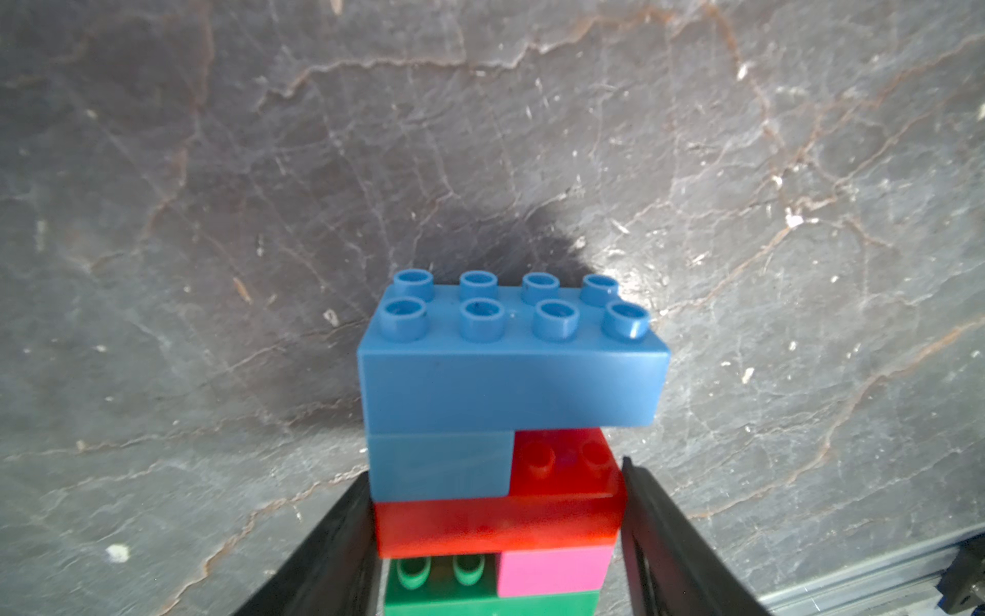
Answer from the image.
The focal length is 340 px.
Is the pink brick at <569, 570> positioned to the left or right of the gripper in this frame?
The answer is right.
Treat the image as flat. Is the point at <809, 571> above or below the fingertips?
In the image, the point at <809, 571> is below the fingertips.
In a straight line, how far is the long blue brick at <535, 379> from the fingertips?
Distance is 4.5 cm.
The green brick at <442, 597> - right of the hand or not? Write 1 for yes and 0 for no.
0
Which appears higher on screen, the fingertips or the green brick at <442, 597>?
In the image, the fingertips appear higher than the green brick at <442, 597>.
